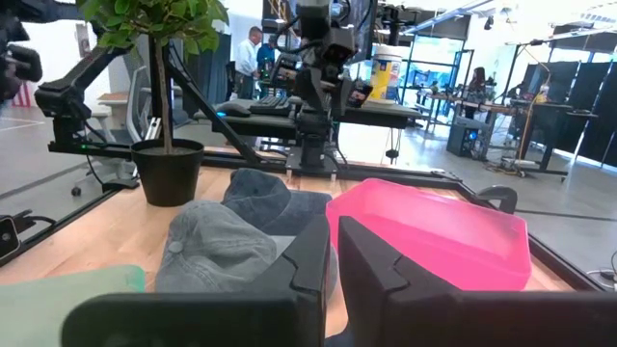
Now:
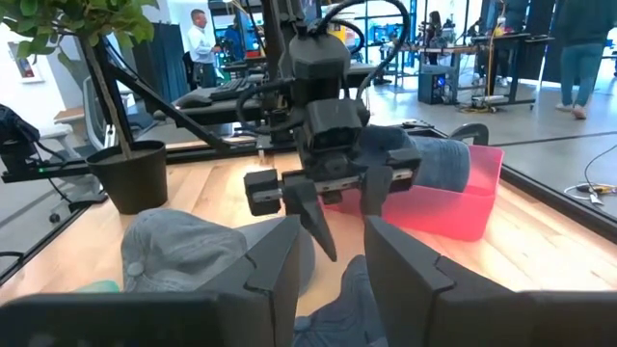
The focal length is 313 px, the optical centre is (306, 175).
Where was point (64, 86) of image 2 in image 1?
[114, 72]
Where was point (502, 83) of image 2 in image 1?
[535, 149]
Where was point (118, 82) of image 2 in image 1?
[171, 80]
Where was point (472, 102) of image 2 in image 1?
[501, 162]
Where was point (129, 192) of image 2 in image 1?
[161, 184]
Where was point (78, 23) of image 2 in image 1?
[157, 26]
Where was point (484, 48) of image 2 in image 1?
[522, 112]
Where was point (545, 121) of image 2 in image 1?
[575, 197]
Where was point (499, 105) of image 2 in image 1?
[529, 171]
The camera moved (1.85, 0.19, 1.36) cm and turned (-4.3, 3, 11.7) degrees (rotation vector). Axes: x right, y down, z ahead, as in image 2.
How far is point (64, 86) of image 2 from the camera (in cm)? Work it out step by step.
In image 1: (114, 72)
Lens distortion: small
Without the rotation = (114, 72) rotated by (4.3, -3, -11.7) degrees = (65, 87)
Shift in x = 65 - 64 = 1 px, too small to triangulate
Depth ≈ 325.9 cm
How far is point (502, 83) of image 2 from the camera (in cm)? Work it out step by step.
In image 1: (535, 149)
Lens distortion: small
Without the rotation = (535, 149) rotated by (4.3, -3, -11.7) degrees = (502, 83)
Shift in x = 502 - 502 = 0 px, too small to triangulate
Depth ≈ 411.7 cm
